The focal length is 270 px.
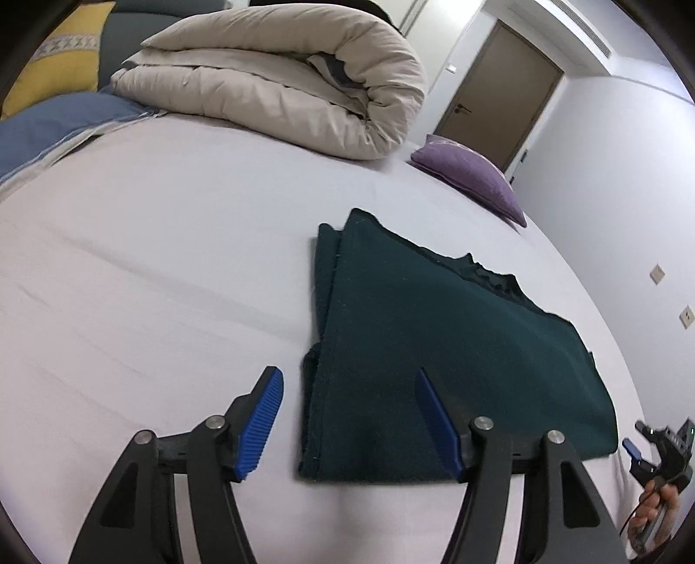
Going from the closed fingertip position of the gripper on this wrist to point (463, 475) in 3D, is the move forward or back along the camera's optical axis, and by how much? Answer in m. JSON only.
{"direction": "back", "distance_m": 0.070}

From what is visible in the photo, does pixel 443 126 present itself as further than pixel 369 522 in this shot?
Yes

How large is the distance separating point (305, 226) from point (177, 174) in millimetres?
187

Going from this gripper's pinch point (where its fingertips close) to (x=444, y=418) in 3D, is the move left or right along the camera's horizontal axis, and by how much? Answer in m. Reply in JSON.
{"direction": "right", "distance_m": 0.033}

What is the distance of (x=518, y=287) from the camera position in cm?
34.6

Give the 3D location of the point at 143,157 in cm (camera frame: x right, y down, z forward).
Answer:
(-29.4, -20.4, 25.8)

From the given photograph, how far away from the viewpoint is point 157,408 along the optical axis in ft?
0.357

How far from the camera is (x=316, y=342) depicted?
0.181m

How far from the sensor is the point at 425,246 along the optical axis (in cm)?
33.3

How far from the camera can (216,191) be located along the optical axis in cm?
25.7

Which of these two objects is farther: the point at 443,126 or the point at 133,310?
the point at 443,126

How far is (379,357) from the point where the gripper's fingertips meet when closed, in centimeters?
5.2

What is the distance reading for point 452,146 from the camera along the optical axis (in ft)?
2.209

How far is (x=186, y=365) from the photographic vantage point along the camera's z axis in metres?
0.133

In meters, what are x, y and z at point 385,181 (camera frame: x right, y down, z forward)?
(0.069, -0.219, 0.460)

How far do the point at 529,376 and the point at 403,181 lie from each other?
441 mm

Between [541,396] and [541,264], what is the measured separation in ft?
1.611

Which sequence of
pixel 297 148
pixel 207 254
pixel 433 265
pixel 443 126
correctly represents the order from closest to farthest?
1. pixel 207 254
2. pixel 433 265
3. pixel 297 148
4. pixel 443 126

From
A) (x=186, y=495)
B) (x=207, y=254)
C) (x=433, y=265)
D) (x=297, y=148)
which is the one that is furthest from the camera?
(x=297, y=148)

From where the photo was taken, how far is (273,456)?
0.120 m

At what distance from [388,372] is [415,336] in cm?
4.1

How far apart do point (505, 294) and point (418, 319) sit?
8.00 inches

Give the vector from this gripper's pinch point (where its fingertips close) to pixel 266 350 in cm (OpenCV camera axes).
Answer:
(-5.1, -0.2, 3.1)

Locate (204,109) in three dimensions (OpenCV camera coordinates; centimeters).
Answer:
(-30.8, -40.6, 40.1)

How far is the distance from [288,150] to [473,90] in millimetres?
2502

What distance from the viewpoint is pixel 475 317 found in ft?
0.773

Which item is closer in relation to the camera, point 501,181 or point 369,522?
point 369,522
